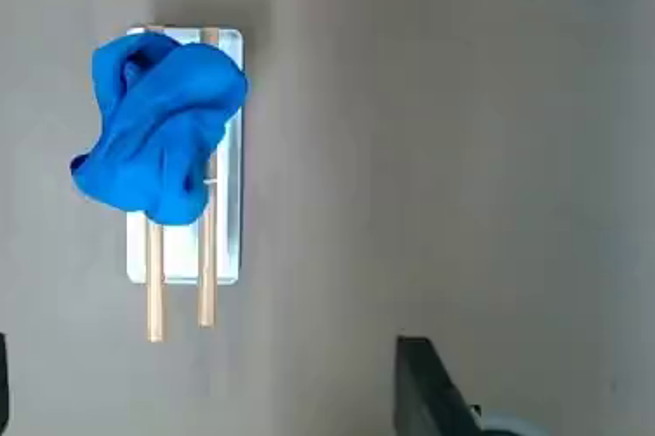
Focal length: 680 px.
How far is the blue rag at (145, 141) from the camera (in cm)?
47.8
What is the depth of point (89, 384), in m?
0.66
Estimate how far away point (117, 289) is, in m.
0.65
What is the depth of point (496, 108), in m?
0.64
